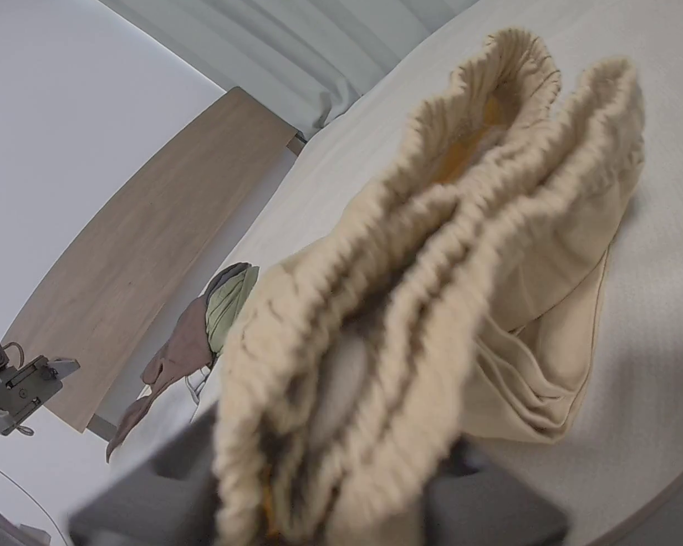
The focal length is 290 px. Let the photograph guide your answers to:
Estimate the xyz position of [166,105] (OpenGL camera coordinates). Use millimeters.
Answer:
(-780, 729, -995)

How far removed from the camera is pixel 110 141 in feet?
2.794

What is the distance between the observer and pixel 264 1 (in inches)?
29.52

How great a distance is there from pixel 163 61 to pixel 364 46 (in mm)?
988

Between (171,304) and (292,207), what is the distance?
1.929 feet

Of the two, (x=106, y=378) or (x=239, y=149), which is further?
(x=239, y=149)

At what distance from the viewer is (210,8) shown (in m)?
0.791

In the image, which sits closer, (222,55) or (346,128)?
(346,128)

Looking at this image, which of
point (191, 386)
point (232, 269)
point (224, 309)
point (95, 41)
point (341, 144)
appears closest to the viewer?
point (191, 386)

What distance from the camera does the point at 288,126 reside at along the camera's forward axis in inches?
49.09

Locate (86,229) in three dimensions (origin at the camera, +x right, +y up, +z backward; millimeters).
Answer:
(-864, 120, -750)

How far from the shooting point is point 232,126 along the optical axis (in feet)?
3.591

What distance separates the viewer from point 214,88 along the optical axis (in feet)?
3.734

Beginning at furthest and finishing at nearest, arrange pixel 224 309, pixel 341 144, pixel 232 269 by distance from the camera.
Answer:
pixel 341 144, pixel 232 269, pixel 224 309

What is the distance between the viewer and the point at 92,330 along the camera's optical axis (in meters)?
0.723

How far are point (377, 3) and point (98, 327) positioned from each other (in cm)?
139.7

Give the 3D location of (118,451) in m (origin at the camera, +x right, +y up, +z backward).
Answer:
(-0.391, -0.343, -0.395)

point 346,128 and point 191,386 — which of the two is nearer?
point 191,386

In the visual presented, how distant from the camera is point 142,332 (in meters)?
0.813

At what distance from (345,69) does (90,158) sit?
3.517ft

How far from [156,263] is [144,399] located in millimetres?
537

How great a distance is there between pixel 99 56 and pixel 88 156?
0.559 metres

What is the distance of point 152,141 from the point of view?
953 millimetres
